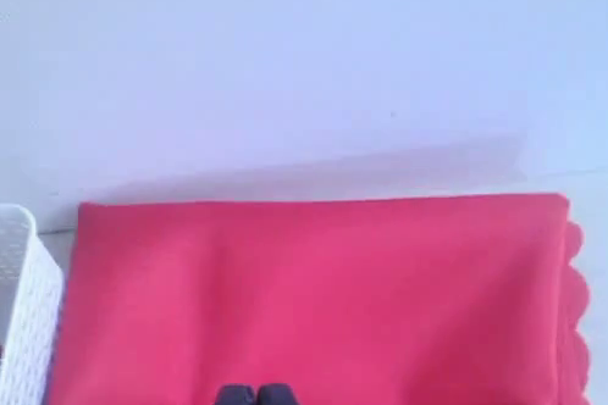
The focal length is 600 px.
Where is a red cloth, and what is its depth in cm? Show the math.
Location: (352, 299)
Opposite edges: (50, 386), (586, 386)
Span in pixels = 586 - 50 = 536 px
Actual span ≈ 27.9 cm
Distance = focal length * actual span / span in pixels = 600 * 27.9 / 536 = 31.2 cm
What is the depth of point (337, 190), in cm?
37.8
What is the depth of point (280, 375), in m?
0.326
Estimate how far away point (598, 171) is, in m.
0.368
